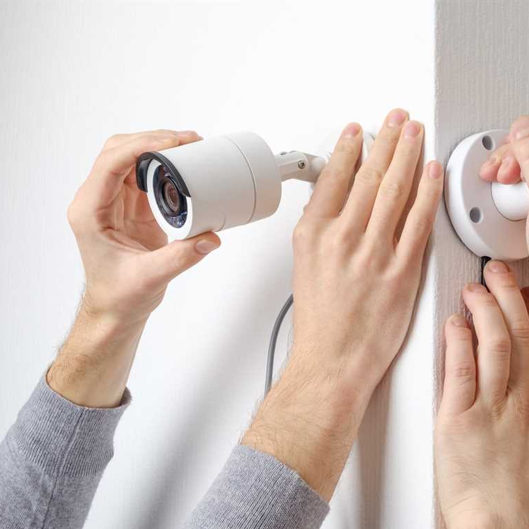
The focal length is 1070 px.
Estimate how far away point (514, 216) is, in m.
0.767
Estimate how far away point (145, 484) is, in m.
1.064
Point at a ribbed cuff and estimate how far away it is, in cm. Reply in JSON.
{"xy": [264, 511], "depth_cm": 74.9}
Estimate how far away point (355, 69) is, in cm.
83.8
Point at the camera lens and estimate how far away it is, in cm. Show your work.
Pixel: (169, 197)
Endpoints: (158, 167), (180, 226)
Size in pixels = √((180 − 158)² + (226 − 167)²) = 63 px
Actual size ≈ 4.6 cm
Distance from the camera = focal length × actual size ÷ size in pixels = 1070 × 4.6 ÷ 63 = 78.1 cm
